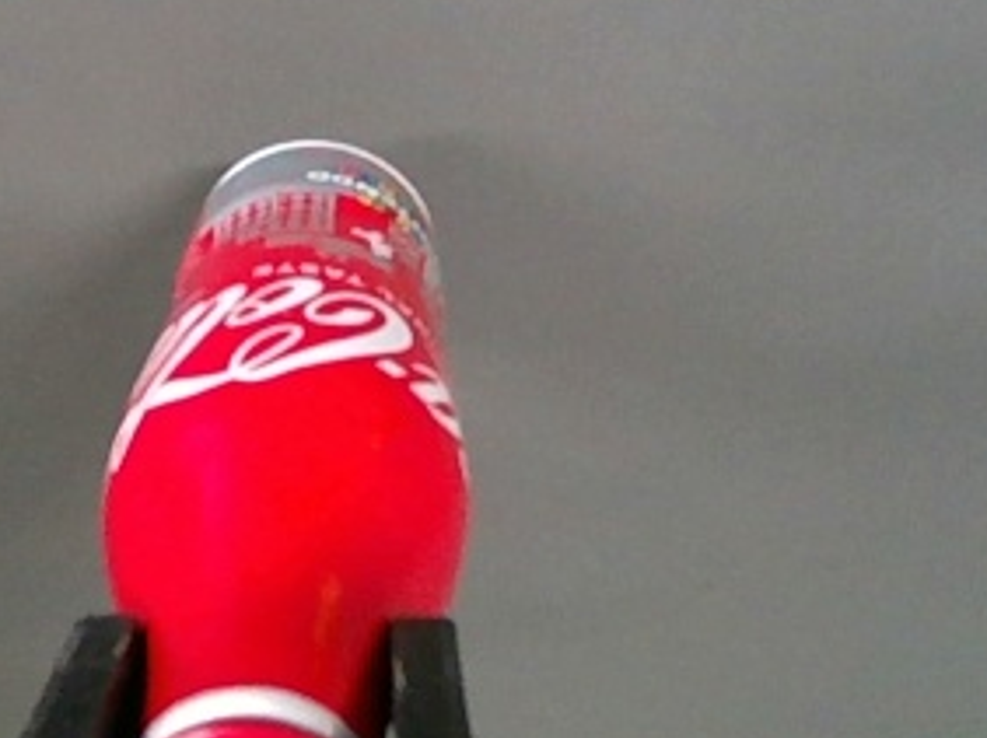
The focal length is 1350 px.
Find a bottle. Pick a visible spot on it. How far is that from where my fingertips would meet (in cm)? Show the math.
Where the fingertips would meet: at (246, 692), depth: about 15.5 cm
Bottle: at (288, 487), depth: about 15.5 cm
Forward = object depth - fingertip depth = 15.5 - 15.5 = 0.0 cm
Right of the fingertips: about 0.5 cm
Down from the fingertips: about -2.4 cm
Straight-line distance = sqrt(forward^2 + right^2 + down^2) = sqrt(0.0^2 + 0.5^2 + (-2.4)^2) = 2.5 cm
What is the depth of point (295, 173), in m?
0.24
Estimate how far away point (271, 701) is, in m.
0.13
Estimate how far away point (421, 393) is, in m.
0.18
